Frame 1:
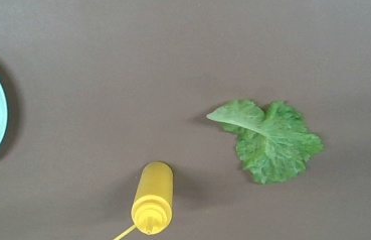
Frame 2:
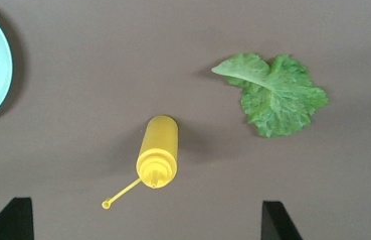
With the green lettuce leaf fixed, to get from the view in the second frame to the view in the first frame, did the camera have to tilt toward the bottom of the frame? no
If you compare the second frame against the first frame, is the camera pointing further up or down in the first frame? up
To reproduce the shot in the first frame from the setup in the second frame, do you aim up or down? up
